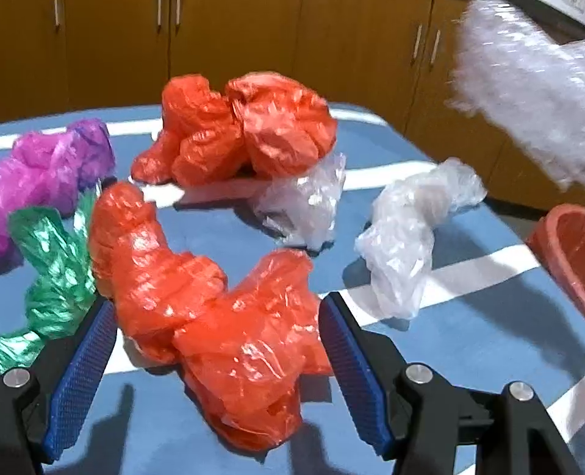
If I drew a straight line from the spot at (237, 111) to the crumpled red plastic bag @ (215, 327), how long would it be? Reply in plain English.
The distance is about 14.3 cm.
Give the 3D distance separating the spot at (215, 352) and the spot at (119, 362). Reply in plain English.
It comes to 6.8 cm.
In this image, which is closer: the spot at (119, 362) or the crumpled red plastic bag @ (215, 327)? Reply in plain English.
Pretty sure it's the crumpled red plastic bag @ (215, 327).
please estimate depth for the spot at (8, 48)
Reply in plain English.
I'd say 93.0 cm.
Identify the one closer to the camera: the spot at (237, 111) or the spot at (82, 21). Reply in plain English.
The spot at (237, 111) is nearer.
